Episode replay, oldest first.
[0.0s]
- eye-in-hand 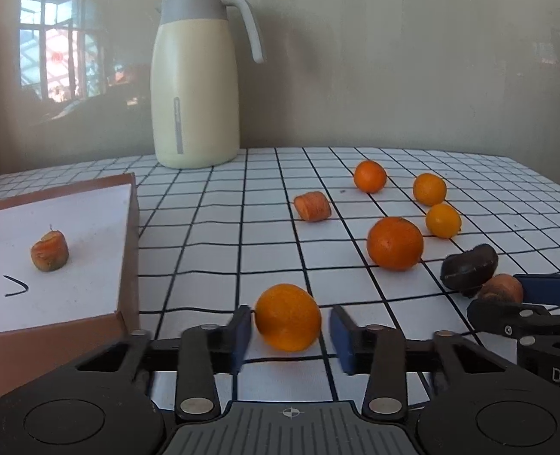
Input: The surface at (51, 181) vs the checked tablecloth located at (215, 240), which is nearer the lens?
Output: The checked tablecloth located at (215, 240)
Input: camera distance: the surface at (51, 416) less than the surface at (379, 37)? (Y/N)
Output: Y
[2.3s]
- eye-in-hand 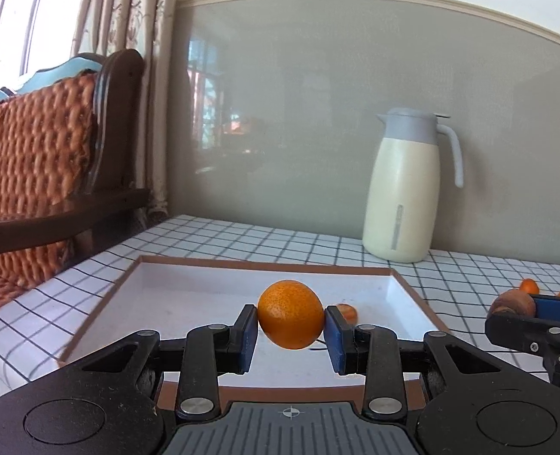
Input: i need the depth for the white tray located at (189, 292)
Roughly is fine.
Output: Roughly 396 millimetres
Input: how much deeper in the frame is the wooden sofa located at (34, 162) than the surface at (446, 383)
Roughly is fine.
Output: Roughly 561 millimetres
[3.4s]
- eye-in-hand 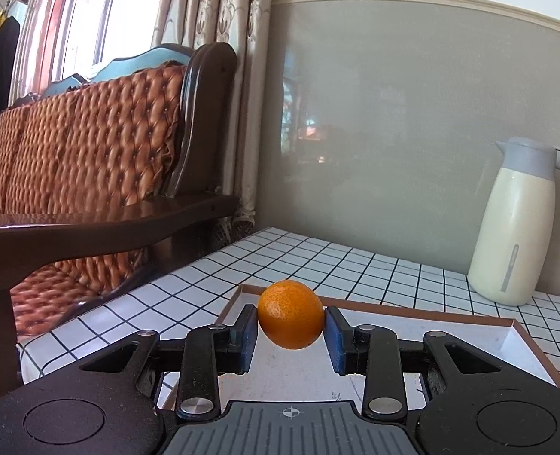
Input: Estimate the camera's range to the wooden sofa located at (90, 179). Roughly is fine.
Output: Roughly 694 millimetres
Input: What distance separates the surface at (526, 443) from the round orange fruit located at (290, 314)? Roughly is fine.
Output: Roughly 104 millimetres
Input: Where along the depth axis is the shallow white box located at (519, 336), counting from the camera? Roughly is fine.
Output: Roughly 279 millimetres
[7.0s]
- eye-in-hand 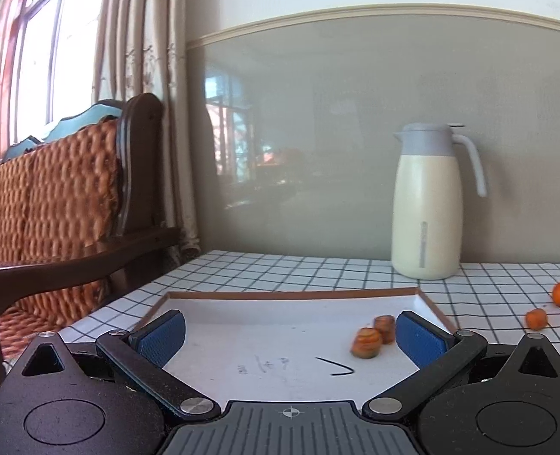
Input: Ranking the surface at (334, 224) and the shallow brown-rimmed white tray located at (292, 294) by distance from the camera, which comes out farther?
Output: The surface at (334, 224)
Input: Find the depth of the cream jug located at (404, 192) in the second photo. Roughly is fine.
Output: Roughly 524 millimetres
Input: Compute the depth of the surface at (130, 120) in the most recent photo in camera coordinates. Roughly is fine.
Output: Roughly 658 millimetres
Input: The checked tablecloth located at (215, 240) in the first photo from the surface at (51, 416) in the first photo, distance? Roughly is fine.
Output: Roughly 228 millimetres
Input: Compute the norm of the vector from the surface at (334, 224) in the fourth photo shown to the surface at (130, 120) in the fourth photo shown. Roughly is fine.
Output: Roughly 528 millimetres
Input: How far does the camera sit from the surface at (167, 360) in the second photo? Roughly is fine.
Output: Roughly 90 millimetres
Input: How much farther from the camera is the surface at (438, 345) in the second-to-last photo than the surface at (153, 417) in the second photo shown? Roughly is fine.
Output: 30 millimetres
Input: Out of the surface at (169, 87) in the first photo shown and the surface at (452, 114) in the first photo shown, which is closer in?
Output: The surface at (169, 87) in the first photo shown
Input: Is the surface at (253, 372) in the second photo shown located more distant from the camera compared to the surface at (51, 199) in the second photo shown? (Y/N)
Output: N
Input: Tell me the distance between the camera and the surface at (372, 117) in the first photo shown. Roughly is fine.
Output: Roughly 574 millimetres
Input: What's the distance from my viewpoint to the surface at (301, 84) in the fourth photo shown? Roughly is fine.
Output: Roughly 686 millimetres
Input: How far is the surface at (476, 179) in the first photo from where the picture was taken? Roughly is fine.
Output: Roughly 431 millimetres
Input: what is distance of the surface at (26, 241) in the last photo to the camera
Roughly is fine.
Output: Roughly 804 millimetres
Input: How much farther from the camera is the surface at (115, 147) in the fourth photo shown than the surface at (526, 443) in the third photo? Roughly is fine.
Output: 639 millimetres
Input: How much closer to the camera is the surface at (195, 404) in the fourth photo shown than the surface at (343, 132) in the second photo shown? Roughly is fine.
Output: 605 millimetres
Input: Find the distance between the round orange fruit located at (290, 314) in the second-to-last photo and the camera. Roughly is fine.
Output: Roughly 132 millimetres
